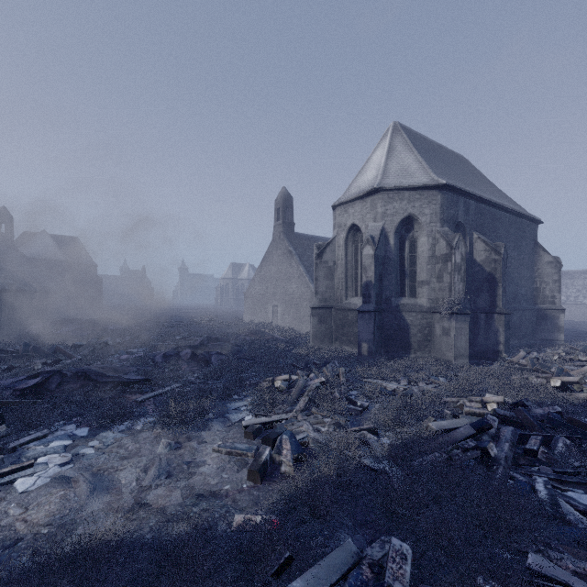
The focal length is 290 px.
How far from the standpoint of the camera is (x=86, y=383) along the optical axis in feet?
24.2

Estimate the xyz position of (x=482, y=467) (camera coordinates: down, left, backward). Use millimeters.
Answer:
(2739, -2985, -4625)

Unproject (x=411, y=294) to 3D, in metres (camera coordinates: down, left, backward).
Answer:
(0.06, -5.24, -13.05)

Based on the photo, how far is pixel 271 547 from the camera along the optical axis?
2.92 m

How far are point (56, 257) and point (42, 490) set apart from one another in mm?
51761

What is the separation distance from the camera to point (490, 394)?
7305 mm

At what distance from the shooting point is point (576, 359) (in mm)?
11883

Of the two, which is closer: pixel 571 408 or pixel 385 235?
pixel 571 408

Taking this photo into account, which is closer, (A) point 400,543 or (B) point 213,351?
(A) point 400,543

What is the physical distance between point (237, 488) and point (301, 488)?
1091mm

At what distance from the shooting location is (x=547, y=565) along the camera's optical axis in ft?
9.34

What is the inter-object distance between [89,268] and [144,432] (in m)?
53.8

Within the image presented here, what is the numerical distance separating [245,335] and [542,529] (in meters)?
14.9

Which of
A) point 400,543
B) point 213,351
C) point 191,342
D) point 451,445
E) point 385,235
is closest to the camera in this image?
point 400,543

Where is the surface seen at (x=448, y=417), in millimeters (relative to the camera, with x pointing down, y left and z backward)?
(2800, -3503, -6613)

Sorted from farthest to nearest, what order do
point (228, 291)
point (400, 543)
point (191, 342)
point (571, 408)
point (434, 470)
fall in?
1. point (228, 291)
2. point (191, 342)
3. point (571, 408)
4. point (434, 470)
5. point (400, 543)

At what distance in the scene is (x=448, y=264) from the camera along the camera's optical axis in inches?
463

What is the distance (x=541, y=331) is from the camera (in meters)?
17.3

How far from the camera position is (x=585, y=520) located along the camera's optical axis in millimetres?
3355

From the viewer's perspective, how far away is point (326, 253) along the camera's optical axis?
49.1ft

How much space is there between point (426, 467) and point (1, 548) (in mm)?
5053

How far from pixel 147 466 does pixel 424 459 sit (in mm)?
4282

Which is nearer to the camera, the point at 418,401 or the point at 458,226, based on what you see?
the point at 418,401
